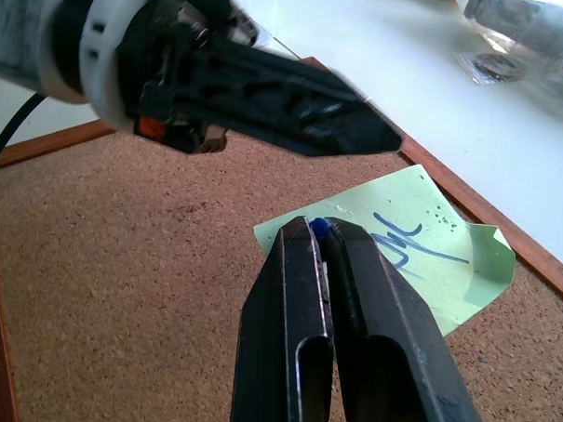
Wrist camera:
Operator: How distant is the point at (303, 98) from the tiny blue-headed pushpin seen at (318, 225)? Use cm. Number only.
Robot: 4.7
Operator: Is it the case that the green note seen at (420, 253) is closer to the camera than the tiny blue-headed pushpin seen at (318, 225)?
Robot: No
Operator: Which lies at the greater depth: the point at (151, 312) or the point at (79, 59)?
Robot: point at (151, 312)
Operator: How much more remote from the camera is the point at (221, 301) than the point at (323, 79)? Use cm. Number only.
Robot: 7.4
